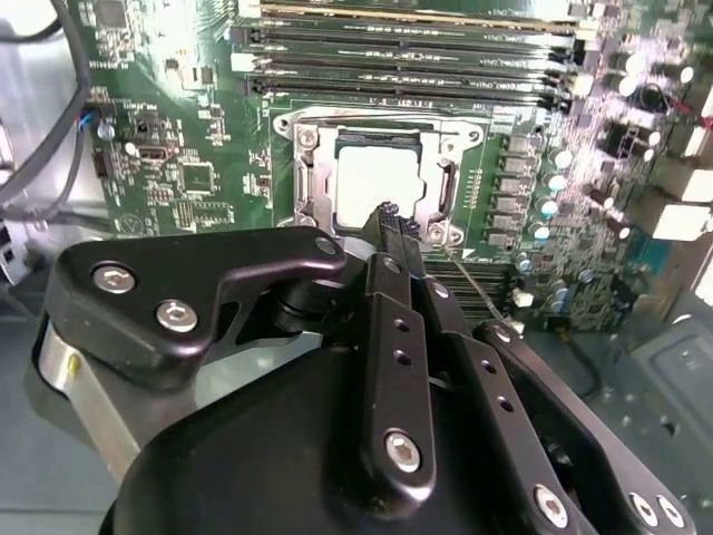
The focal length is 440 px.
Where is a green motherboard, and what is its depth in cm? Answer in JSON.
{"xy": [506, 119], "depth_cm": 21.5}
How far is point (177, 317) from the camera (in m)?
0.071
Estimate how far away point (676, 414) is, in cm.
19.5
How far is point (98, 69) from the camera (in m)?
0.203
